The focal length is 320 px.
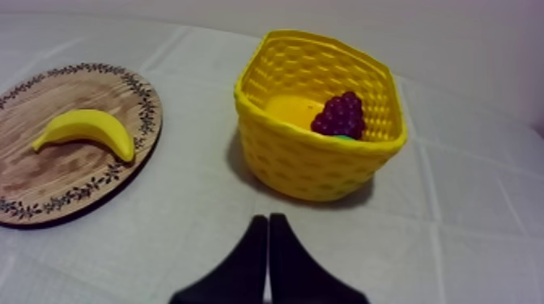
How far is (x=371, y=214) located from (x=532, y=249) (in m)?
0.283

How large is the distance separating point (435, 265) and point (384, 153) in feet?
0.502

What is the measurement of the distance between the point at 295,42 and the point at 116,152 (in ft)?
0.881

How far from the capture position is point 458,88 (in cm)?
60.9

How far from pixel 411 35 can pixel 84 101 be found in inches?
23.27

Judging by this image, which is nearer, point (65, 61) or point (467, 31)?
point (65, 61)

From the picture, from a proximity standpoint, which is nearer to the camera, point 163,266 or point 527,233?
point 163,266

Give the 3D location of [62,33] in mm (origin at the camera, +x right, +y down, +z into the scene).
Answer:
(-453, -248, 503)

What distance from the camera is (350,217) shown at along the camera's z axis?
0.333 metres

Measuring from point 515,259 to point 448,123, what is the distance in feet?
0.937

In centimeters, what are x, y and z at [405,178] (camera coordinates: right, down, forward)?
(16.5, 3.4, 39.6)

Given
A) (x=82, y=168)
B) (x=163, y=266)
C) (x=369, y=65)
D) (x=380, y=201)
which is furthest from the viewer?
(x=369, y=65)

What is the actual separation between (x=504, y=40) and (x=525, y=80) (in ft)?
0.413

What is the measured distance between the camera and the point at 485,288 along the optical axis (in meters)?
0.290

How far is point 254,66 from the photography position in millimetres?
339

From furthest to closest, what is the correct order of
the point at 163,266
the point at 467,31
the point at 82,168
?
1. the point at 467,31
2. the point at 82,168
3. the point at 163,266

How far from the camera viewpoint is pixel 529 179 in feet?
1.527

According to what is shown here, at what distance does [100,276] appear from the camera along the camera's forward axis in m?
0.227

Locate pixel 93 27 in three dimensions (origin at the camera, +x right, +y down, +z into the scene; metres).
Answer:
(-0.391, -0.261, 0.533)

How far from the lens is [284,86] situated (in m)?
0.452

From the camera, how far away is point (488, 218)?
0.372 m

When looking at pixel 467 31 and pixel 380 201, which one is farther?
pixel 467 31

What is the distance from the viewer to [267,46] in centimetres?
38.4
